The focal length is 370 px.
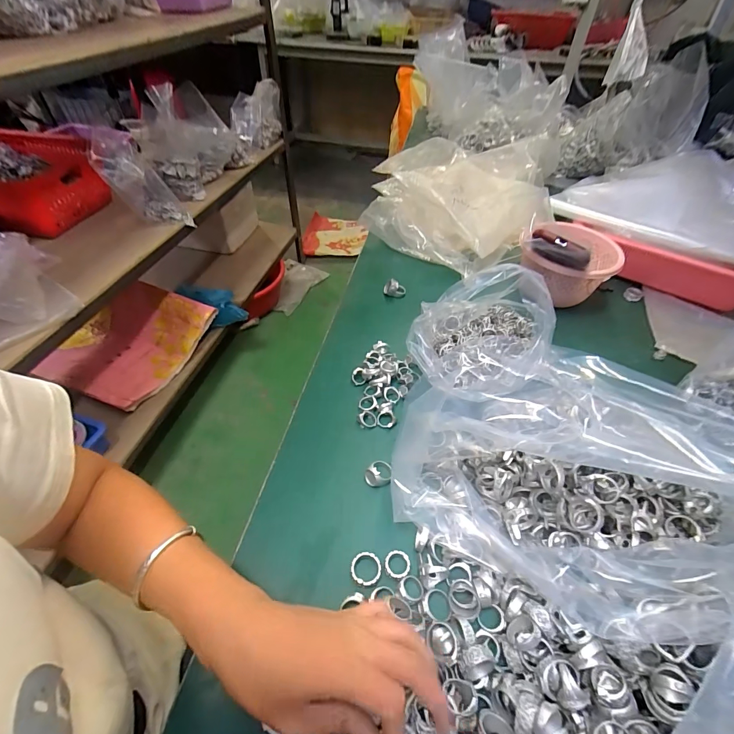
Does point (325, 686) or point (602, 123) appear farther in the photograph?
point (602, 123)

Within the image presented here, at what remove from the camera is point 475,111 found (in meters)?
1.023

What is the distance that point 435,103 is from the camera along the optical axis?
3.503 feet

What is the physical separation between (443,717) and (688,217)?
715 millimetres

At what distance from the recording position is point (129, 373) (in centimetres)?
110.0

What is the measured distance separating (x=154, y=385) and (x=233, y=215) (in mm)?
837

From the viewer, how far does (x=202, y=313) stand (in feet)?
3.925

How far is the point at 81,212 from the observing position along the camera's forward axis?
37.25 inches

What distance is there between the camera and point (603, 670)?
0.859 ft

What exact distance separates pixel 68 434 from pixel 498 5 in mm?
2163

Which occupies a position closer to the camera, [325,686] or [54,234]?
[325,686]

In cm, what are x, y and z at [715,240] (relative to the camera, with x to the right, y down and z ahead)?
(49.3, -18.0, 52.2)

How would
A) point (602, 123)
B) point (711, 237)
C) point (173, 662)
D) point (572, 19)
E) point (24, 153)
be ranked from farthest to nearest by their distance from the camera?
1. point (572, 19)
2. point (24, 153)
3. point (602, 123)
4. point (711, 237)
5. point (173, 662)

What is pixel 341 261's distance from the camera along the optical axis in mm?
1899

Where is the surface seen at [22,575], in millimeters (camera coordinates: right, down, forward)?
(-171, 104, 184)

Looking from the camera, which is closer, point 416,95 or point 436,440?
point 436,440

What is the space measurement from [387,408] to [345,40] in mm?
2180

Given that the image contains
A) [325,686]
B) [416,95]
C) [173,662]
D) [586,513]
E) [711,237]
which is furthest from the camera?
[416,95]

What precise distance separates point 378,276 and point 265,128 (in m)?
1.031

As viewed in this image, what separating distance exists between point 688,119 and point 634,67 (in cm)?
34.1

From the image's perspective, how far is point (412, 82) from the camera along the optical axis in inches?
49.97

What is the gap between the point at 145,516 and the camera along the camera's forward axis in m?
0.296

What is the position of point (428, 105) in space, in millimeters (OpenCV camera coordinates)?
(184, -784, 1108)
